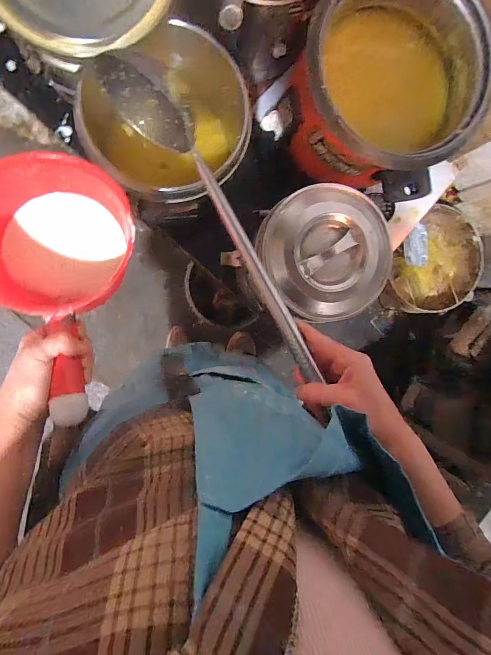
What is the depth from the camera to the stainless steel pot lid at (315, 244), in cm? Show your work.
Edges: (321, 183), (321, 323)
Real size across the view ~ 22.4 cm
Size in pixels = 323 - 183 = 140 px
Focal length ~ 330 px
Depth = focal length * real size / size in pixels = 330 * 22.4 / 140 = 52.8 cm
